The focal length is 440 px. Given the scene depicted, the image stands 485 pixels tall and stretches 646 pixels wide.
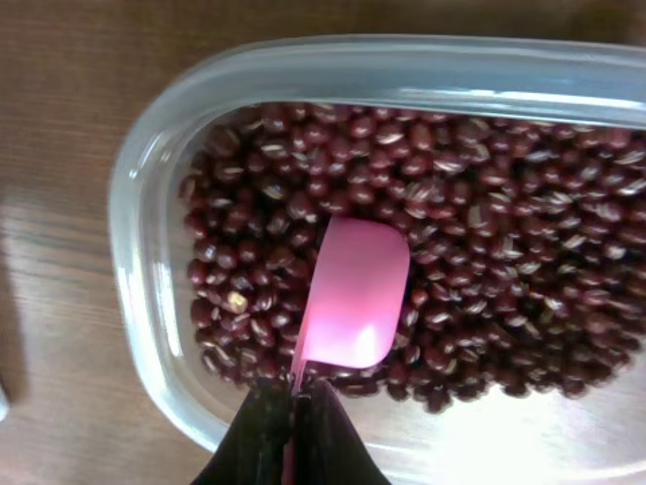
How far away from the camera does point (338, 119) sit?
0.103m

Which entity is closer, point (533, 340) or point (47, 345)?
point (533, 340)

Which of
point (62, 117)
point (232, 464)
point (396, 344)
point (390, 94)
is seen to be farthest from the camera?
point (62, 117)

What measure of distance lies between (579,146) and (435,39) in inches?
2.36

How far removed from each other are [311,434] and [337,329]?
0.144ft

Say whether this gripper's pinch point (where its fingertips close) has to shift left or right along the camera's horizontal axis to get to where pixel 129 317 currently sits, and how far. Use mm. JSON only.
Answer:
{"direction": "left", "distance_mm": 45}

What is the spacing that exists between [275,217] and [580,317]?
9.9 centimetres

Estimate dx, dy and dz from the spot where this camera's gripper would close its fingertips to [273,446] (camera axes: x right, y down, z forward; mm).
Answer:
(-2, -4, -30)

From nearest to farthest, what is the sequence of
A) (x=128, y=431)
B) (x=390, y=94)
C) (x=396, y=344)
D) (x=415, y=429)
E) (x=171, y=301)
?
(x=390, y=94) → (x=171, y=301) → (x=396, y=344) → (x=415, y=429) → (x=128, y=431)

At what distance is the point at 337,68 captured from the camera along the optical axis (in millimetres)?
80

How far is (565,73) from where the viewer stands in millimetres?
76

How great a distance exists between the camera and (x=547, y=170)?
0.388 feet

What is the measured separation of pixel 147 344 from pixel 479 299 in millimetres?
98

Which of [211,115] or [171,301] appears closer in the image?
[211,115]

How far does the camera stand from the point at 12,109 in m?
0.168

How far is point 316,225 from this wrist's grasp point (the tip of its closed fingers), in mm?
46

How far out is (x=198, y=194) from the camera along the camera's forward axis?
4.39 inches

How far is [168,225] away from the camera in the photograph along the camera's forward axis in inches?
4.22

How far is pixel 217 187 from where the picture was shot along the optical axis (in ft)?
0.368

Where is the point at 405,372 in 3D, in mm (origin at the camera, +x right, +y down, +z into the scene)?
(26, 41, 140)

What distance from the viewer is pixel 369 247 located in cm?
11.5

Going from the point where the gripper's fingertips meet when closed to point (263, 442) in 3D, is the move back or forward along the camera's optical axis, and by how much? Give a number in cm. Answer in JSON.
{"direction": "back", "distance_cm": 2.9}

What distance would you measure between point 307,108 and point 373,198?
0.097ft

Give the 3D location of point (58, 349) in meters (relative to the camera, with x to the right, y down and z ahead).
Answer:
(-0.142, 0.057, 0.225)

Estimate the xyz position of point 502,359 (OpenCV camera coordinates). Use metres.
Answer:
(0.059, 0.038, 0.145)

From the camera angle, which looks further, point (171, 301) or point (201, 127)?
point (171, 301)

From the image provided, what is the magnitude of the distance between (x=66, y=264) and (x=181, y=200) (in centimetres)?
12.7
